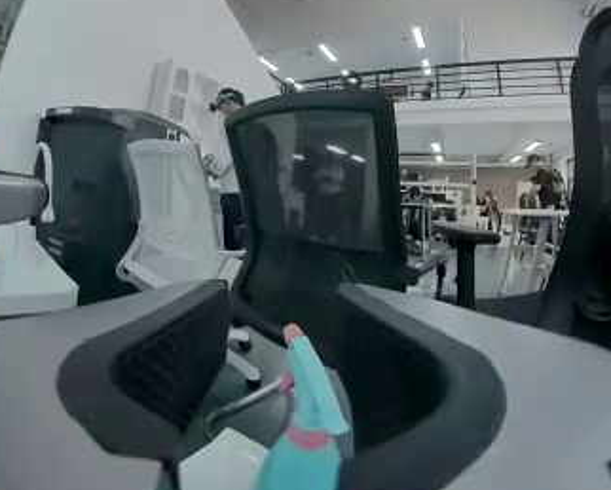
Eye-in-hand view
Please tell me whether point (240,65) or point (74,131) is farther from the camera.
Of point (240,65) and point (74,131), the more distant from the viewpoint is point (240,65).

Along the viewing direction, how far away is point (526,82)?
Point (526,82) sits 3.84 metres from the camera.

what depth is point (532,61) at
The estimated depth of point (532,61) from the camera is 3.57 metres.

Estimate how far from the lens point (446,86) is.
The camera depth at point (446,86) is 4.64 metres.

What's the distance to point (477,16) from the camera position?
Relative to the camera, point (477,16) sits at a depth of 3.83 metres.

